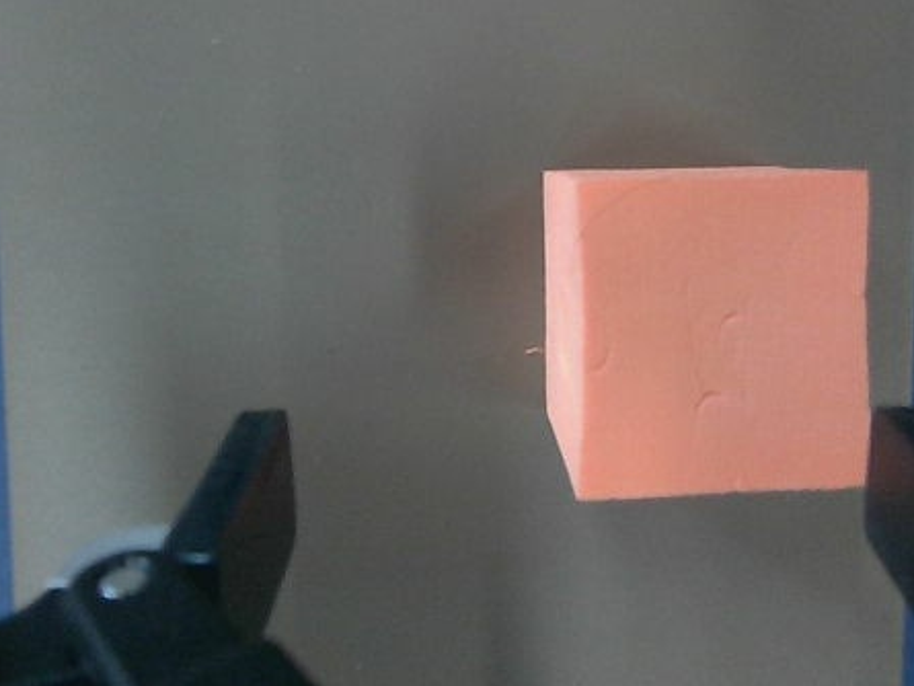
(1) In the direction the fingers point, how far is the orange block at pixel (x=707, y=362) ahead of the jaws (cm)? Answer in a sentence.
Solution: The orange block at pixel (x=707, y=362) lies ahead of the gripper tips, along the gripper axis, by 2.7 cm.
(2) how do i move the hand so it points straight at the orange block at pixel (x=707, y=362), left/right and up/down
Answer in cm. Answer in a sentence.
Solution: Getting the TCP in line with the orange block at pixel (x=707, y=362) takes 2.6 cm to the right and 0.3 cm up.
